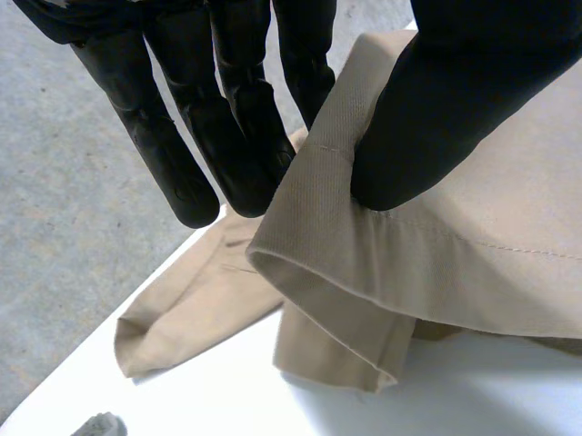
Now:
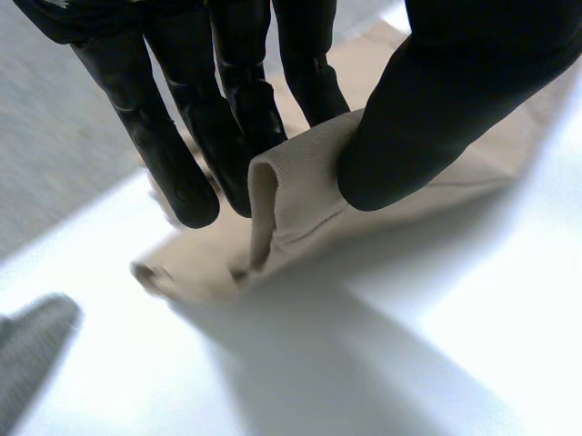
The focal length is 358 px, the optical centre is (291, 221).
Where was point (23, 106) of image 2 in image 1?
[61, 210]
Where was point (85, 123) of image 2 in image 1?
[118, 213]
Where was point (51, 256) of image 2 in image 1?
[100, 358]
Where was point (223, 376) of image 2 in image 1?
out of view
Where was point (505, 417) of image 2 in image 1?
out of view
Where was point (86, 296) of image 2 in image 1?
[132, 411]
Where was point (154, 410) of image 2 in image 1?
out of view
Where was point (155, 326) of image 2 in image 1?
out of view
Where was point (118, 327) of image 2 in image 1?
out of view
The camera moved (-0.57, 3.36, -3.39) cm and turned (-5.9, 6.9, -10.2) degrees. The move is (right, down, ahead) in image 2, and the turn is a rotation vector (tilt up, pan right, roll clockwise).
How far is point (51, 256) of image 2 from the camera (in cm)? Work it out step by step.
Same point in image 1: (100, 358)
Lens distortion: small
Without the rotation = (100, 358) rotated by (5.9, -6.9, 10.2) degrees = (28, 285)
Parallax in y = 285 - 256 = 29 px
Pixels from centre = 285 - 221 = 64 px
Depth = (focal length * move down - pixels from centre * move ahead) / parallax = (358 * 3.36 - 64 * (-3.39)) / 29 = (1202.88 - (-216.96)) / 29 = 1419.84 / 29 = 49.0 cm
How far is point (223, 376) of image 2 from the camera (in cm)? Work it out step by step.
Same point in image 1: out of view, so can't triangulate
Estimated depth: about 19.8 cm
